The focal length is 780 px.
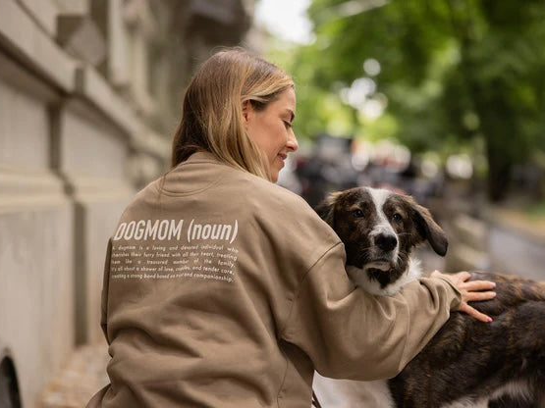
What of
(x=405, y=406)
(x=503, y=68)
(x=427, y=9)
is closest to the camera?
(x=405, y=406)

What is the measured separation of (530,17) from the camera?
12.6 metres

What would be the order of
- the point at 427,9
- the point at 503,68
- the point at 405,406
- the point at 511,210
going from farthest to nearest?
the point at 511,210, the point at 503,68, the point at 427,9, the point at 405,406

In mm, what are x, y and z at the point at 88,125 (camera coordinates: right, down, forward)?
(-1875, -807, 7897)

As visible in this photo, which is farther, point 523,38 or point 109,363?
point 523,38

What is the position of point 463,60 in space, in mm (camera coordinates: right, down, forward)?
(5532, -4157, 22471)

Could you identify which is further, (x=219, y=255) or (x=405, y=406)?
(x=405, y=406)

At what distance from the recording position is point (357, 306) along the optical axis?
94.7 inches

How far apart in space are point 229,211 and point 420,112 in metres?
40.9

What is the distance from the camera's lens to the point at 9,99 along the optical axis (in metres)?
4.88

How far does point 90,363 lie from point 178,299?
4.18 m

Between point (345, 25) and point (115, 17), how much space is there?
10027 mm

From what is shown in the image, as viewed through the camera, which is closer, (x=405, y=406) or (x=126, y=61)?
(x=405, y=406)

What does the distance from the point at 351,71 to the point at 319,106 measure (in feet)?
158

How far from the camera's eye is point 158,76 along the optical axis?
16302mm

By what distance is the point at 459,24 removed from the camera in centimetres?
2021

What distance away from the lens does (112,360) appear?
2373mm

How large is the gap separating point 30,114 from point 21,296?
1.58m

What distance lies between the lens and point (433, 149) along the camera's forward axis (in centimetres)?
4477

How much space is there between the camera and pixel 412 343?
2568mm

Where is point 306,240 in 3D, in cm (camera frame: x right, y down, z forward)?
(10, 11, 234)

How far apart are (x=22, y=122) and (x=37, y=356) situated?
1.57m

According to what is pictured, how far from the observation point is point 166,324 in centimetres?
229
